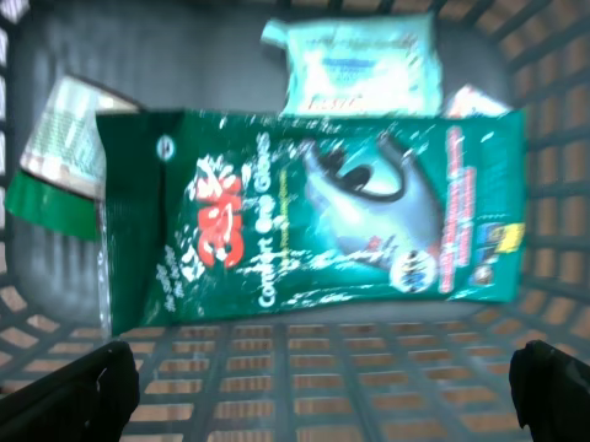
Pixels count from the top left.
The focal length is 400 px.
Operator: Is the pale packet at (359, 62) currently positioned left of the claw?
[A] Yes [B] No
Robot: [B]
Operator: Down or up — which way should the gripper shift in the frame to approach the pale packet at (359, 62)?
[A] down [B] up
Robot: [B]
